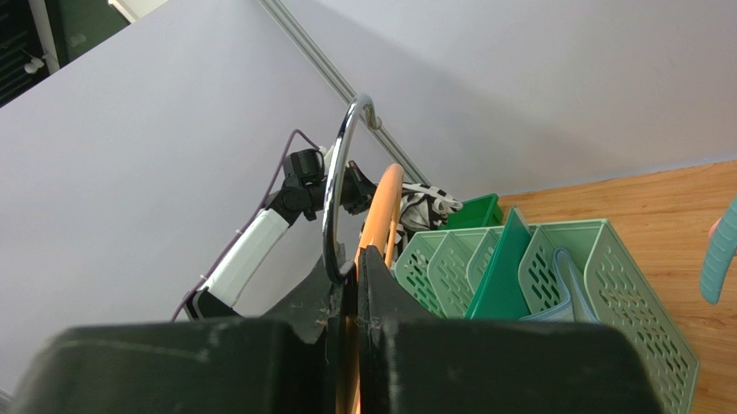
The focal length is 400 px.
What is the distance between the camera and pixel (222, 35)? Reply in plain English.
=> Seen from the camera, pixel (222, 35) lies at a depth of 99.5 cm.
Estimate how far from the lens pixel (584, 12) is. Reply in plain English.
=> The depth at pixel (584, 12) is 69.9 cm.
Which lies at a shorter distance from the camera: pixel (629, 319) or pixel (57, 78)? Reply in plain English.
=> Of pixel (629, 319) and pixel (57, 78), the camera is closer to pixel (629, 319).
In terms of depth, which comes first from the camera: pixel (605, 31) or pixel (287, 102)? Reply in plain English.
=> Depth-wise, of pixel (605, 31) and pixel (287, 102), the nearer is pixel (605, 31).
How far does the camera sit from pixel (42, 27)? Reply in plain English.
=> Pixel (42, 27) is at a depth of 250.0 cm.
